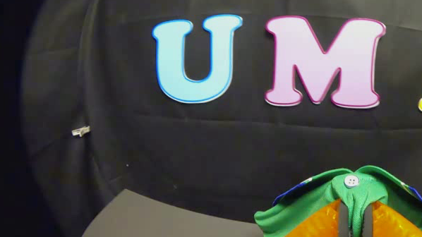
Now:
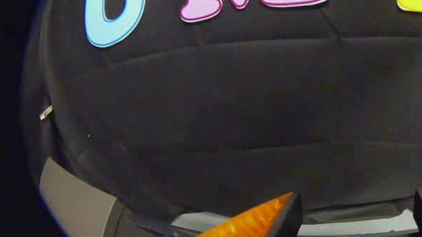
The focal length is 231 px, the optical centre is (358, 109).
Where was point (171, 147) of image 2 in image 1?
[228, 194]
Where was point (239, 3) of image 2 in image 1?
[315, 100]
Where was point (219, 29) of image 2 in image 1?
[296, 114]
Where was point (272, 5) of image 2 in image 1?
[339, 105]
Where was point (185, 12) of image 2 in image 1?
[270, 96]
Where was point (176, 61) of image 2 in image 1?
[253, 131]
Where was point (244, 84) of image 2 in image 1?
[309, 155]
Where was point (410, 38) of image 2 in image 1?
out of view
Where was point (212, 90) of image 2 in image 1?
[281, 157]
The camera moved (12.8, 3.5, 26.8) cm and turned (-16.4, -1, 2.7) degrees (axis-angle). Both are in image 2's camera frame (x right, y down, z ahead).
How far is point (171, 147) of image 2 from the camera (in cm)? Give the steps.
Match in image 1: (228, 194)
Lens distortion: too large to triangulate
Estimated depth: about 55.4 cm
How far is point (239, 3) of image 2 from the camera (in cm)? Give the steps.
Match in image 1: (315, 100)
Lens distortion: too large to triangulate
Estimated depth: about 41.1 cm
